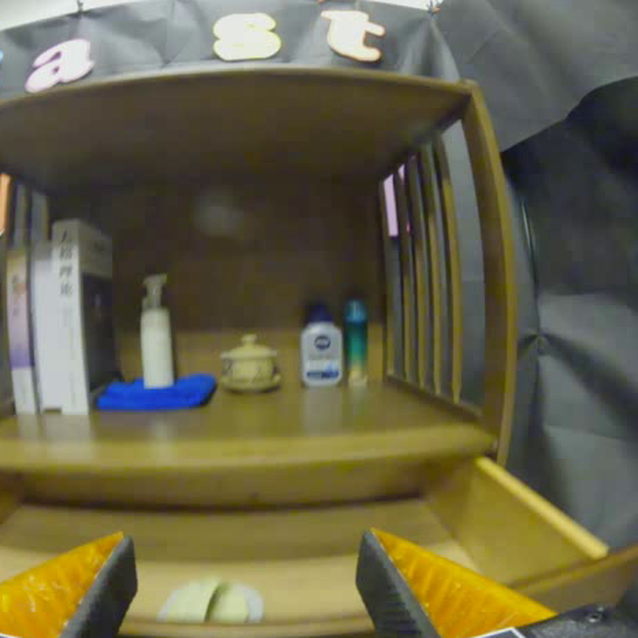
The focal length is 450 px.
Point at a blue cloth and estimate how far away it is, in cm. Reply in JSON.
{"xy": [125, 396], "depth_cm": 55.7}
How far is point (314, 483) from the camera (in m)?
0.485
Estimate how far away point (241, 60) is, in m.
0.942
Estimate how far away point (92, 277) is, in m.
0.553
